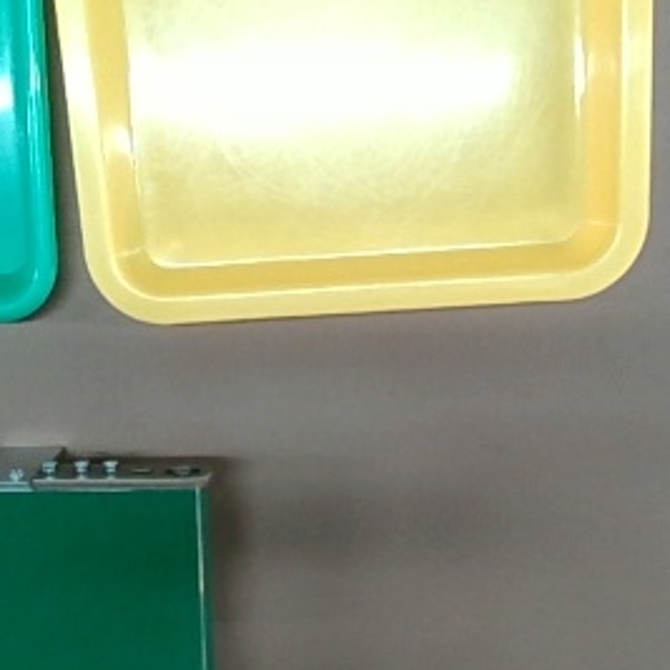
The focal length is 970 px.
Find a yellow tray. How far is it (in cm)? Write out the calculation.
Location: (360, 51)
Endpoints: (66, 77), (648, 77)
Span in the image = 648 - 66 = 582 px
Actual span ~ 26.3 cm
Depth = focal length * actual span / span in the image = 970 * 26.3 / 582 = 43.8 cm
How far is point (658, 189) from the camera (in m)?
0.47
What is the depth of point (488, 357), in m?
0.49
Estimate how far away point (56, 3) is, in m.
0.45
